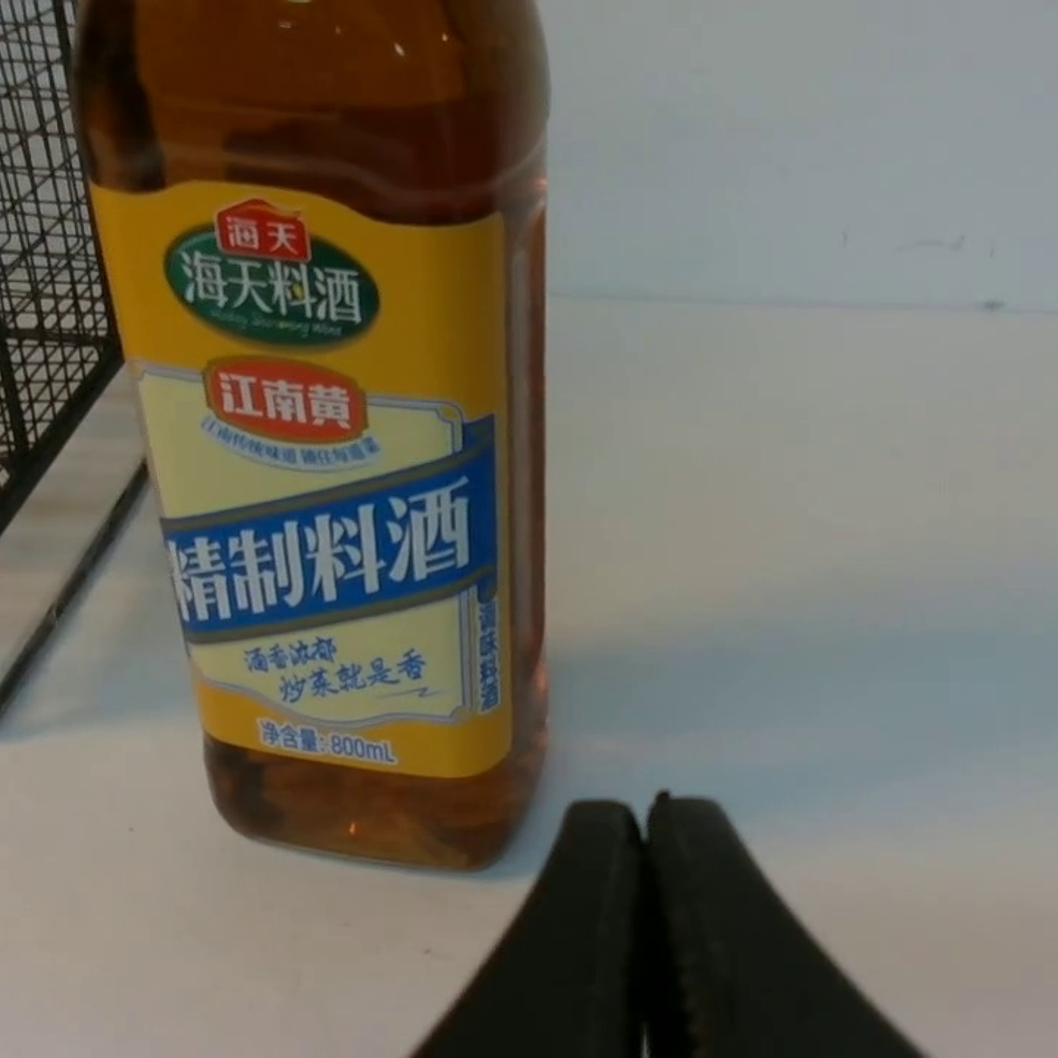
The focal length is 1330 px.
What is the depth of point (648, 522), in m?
0.45
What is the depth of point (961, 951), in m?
0.31
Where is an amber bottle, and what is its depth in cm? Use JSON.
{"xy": [315, 130], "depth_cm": 21.4}
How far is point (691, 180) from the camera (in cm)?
56.5
